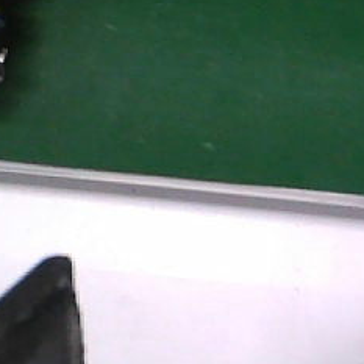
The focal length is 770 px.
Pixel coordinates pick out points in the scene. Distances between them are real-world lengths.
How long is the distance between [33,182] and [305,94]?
14.4 cm

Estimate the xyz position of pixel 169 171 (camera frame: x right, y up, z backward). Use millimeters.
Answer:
(-4, 4, -257)

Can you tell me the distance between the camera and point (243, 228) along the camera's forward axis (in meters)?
0.32

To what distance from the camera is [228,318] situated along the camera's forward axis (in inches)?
12.50

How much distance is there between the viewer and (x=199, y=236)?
1.067 feet

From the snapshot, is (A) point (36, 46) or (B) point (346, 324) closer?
(A) point (36, 46)

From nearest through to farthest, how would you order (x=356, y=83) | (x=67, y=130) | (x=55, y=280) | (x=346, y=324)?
(x=55, y=280) → (x=356, y=83) → (x=67, y=130) → (x=346, y=324)

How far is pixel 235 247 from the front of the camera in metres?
0.32

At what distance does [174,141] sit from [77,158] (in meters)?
0.03

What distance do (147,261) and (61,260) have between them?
8.49 inches

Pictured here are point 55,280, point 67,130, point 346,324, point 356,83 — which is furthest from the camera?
point 346,324

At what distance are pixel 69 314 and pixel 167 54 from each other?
0.542ft

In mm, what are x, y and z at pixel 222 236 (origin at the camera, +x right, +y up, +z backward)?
(17, -23, -323)

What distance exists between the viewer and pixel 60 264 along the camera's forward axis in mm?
116

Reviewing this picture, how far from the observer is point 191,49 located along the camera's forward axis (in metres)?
0.26

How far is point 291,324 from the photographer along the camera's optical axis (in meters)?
0.31

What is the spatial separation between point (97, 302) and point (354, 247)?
0.353ft

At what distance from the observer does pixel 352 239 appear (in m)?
0.31

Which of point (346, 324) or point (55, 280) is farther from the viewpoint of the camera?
point (346, 324)

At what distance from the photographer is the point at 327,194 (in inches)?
9.70

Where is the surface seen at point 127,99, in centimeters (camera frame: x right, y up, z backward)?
(-1.9, 2.8, -26.4)

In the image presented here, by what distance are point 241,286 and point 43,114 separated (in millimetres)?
108

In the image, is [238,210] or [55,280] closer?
[55,280]
